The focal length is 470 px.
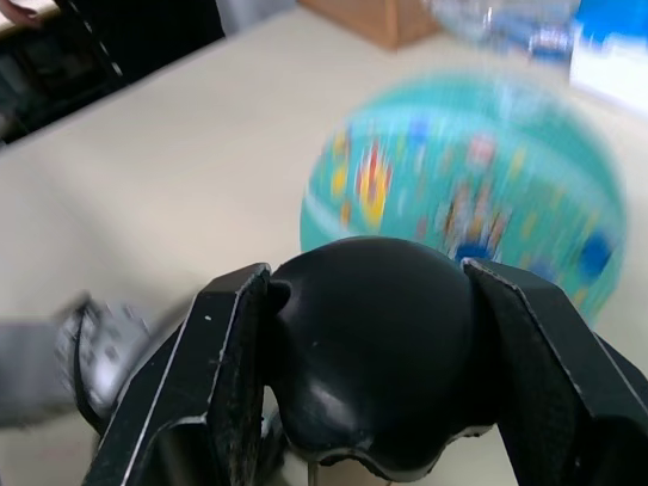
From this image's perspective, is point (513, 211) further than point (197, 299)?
Yes

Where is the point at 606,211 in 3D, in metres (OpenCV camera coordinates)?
(0.140, -0.015, 0.231)

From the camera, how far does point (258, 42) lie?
2.563 ft

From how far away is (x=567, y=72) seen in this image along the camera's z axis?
1.756 ft

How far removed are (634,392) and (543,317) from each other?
14 millimetres

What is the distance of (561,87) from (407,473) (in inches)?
21.69

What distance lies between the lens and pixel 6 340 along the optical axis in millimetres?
260

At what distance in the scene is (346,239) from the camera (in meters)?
0.103

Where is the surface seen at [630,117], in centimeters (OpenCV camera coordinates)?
(30.0, -12.2, 45.6)

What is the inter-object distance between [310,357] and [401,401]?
0.053ft

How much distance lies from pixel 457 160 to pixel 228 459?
7.11 inches

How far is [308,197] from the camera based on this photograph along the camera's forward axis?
0.888ft

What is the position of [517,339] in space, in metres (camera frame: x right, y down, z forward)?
(0.030, 0.015, 0.073)

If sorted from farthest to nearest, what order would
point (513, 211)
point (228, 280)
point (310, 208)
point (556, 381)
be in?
point (310, 208) → point (513, 211) → point (228, 280) → point (556, 381)

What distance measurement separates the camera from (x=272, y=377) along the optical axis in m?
0.084

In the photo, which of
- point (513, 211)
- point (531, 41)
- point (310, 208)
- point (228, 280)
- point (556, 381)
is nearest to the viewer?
point (556, 381)

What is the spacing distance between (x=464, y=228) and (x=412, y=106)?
0.223 ft

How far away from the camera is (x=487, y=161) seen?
21.2 cm

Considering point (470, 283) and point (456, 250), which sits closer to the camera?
point (470, 283)

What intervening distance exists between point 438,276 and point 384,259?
11mm

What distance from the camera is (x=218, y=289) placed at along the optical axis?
79mm

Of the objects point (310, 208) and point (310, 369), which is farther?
point (310, 208)

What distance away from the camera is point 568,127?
226 mm
